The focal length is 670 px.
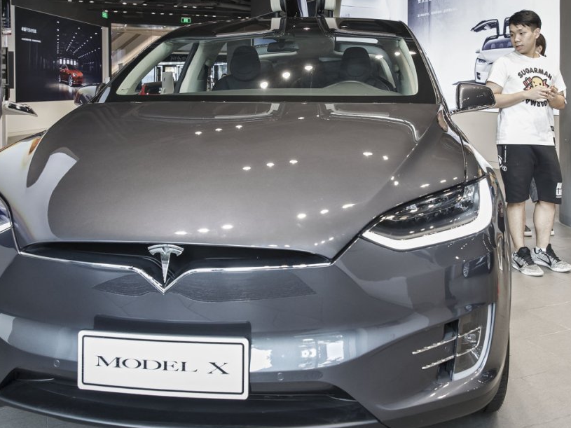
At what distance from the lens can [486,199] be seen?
4.85 feet

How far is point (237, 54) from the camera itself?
2.38 m

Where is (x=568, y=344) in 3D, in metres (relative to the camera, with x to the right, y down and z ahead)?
(1.07, 0.49, 2.51)

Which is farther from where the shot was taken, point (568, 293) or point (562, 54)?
point (562, 54)

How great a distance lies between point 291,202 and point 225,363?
0.34 metres

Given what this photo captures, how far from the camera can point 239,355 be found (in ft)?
4.12

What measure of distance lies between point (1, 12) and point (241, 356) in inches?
178

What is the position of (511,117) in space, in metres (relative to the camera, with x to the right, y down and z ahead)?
(1.21, -0.52, 3.50)

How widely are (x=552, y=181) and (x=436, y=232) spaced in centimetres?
239

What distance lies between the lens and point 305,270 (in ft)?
4.11

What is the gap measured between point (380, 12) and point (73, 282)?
9.88 meters

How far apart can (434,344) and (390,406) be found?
0.15 m

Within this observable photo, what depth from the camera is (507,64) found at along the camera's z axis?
351cm

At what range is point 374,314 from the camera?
4.17 feet

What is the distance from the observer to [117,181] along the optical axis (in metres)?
1.45

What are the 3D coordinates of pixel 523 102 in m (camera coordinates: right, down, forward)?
(1.26, -0.59, 3.46)

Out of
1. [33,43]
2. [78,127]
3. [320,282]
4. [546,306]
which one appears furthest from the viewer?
[33,43]

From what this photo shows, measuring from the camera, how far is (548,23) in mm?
7186

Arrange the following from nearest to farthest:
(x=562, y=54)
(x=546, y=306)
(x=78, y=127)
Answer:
(x=78, y=127) → (x=546, y=306) → (x=562, y=54)

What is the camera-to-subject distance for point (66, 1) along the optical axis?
62.0 ft

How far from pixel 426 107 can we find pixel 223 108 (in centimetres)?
59

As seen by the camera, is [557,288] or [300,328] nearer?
[300,328]

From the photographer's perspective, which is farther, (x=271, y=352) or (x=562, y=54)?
(x=562, y=54)
